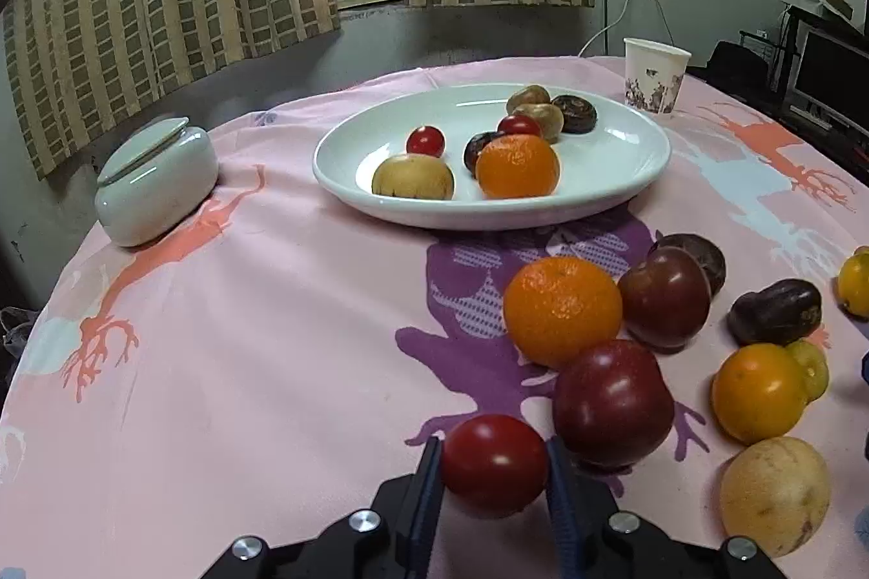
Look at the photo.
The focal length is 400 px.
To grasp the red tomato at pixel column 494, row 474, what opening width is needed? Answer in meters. Around 0.031 meters.
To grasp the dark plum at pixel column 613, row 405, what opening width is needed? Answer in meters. Around 0.037 meters.
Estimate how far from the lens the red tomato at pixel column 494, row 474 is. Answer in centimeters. Around 10.3 centimeters.
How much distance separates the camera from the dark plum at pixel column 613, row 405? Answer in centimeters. Around 10.9 centimeters.
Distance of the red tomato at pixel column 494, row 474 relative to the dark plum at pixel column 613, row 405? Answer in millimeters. Around 39 millimeters.
